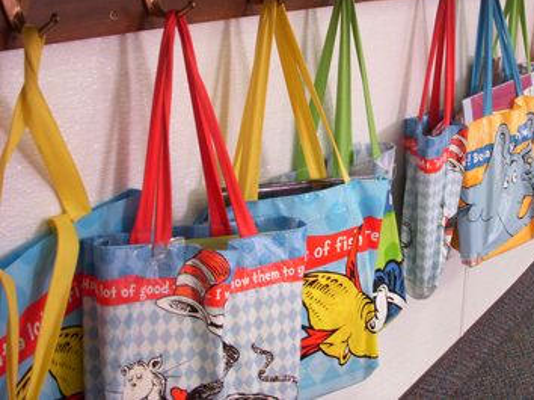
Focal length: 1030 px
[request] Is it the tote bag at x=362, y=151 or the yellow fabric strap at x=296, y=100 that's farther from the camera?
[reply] Farther: the tote bag
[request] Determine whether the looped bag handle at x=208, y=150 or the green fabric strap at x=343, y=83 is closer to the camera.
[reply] The looped bag handle is nearer.
